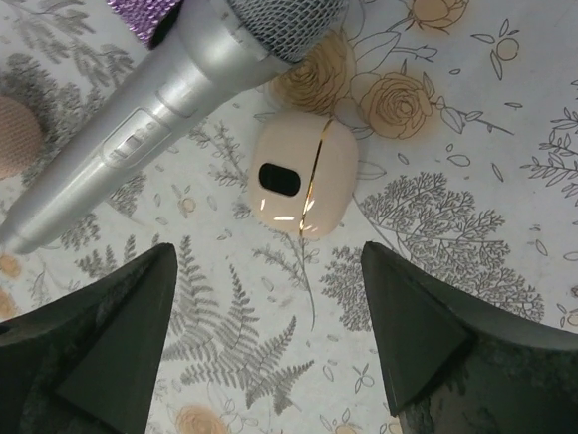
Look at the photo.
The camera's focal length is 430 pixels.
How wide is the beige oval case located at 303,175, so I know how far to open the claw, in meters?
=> approx. 0.044 m
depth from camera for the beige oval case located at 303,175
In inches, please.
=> approx. 6.8 in
